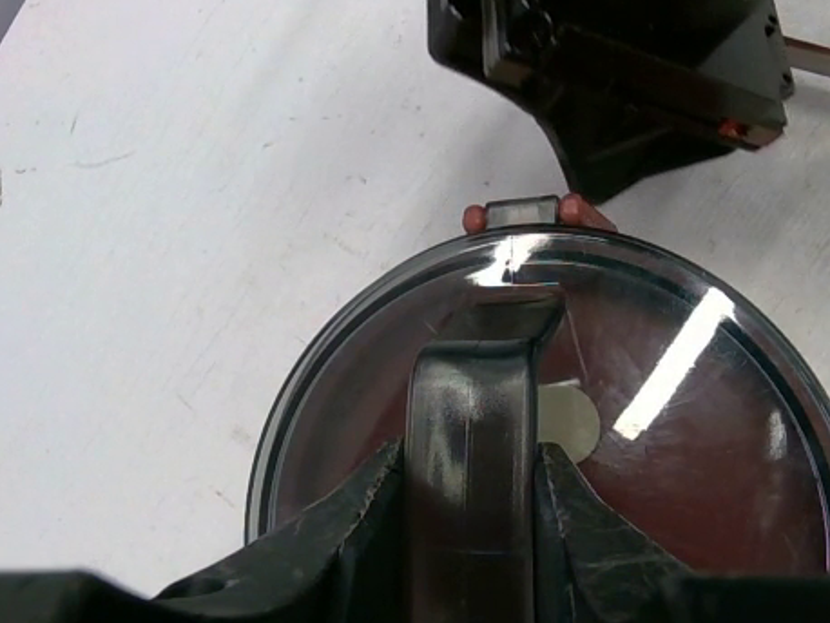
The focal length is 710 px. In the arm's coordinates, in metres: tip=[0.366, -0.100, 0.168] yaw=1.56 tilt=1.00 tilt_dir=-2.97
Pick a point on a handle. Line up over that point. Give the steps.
Handle: at (472, 431)
Going straight down, the gripper lands at: (475, 459)
Error right in the picture: about 0.006 m
Error up in the picture: about 0.005 m
Picture right, in the arm's axes = (cos(yaw), sin(yaw)) = (cos(1.56), sin(1.56)) = (0.011, 1.000)
Picture up, in the arm's axes = (-sin(yaw), cos(yaw)) = (-1.000, 0.011)
Move = error right * picture right + error up * picture up = 0.006 * (0.011, 1.000) + 0.005 * (-1.000, 0.011) = (-0.005, 0.006) m
Target = tip + move = (0.366, -0.100) + (-0.005, 0.006) = (0.361, -0.094) m
Distance to move = sqrt((-0.005)^2 + 0.006^2) = 0.008 m
Lined up before the move (within 0.02 m)? 0.008 < 0.02, so yes
